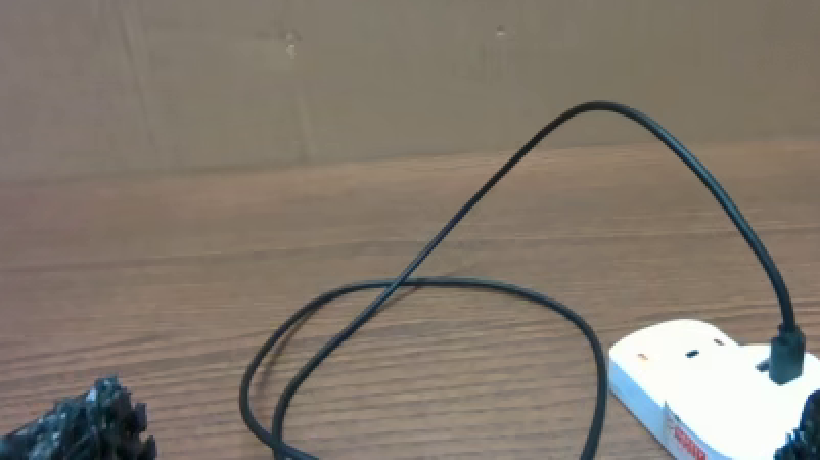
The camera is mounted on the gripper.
Side offset from my fingertips to the white adaptor at (694, 387) (inches)? Answer in JSON. Positive means right.
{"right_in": 3.4}
What's the remaining forward stroke to the white adaptor at (694, 387) (inches)? Answer in JSON.
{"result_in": 5.5}
